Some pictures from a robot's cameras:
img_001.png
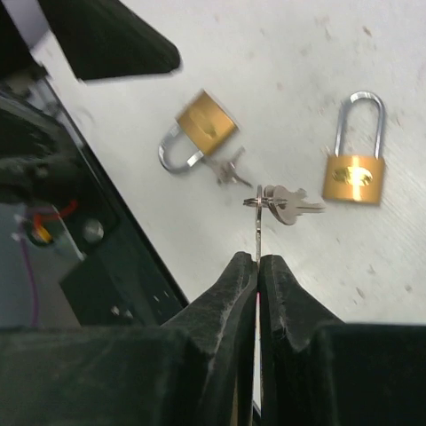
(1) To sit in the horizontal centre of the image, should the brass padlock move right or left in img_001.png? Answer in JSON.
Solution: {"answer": "left"}
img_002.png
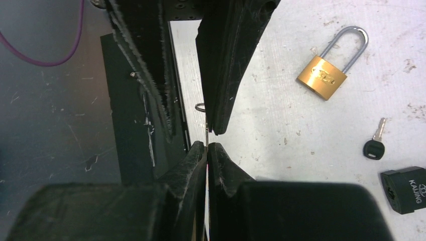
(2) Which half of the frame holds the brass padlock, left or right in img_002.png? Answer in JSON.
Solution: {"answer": "right"}
